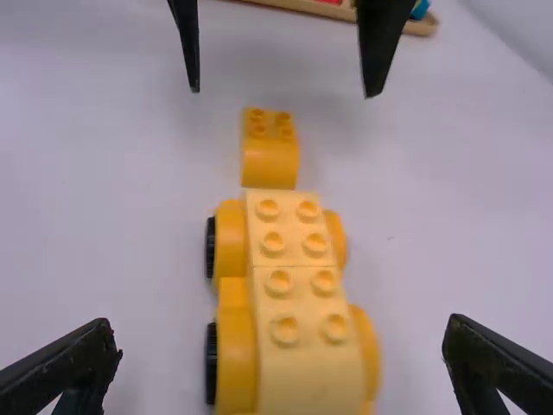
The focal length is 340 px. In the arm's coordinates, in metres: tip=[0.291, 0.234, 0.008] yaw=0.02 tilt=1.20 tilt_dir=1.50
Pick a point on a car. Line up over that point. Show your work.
Car: at (298, 338)
Going straight down, the gripper lands at: (274, 345)
Gap right in the picture ≈ 0.008 m
Gap up in the picture ≈ 0.003 m
Picture right, in the arm's axes = (cos(yaw), sin(yaw)) = (cos(0.02), sin(0.02)) = (1.000, 0.020)
Picture up, in the arm's axes = (-sin(yaw), cos(yaw)) = (-0.020, 1.000)
Move = gap right × picture right + gap up × picture up = 0.008 × (1.000, 0.020) + 0.003 × (-0.020, 1.000) = (0.008, 0.003) m
New position = tip + move = (0.291, 0.234) + (0.008, 0.003) = (0.299, 0.237) m
Distance to move = √(0.008² + 0.003²) = 0.009 m
Lined up before moving (within 0.02 m)? 0.009 < 0.02, so yes
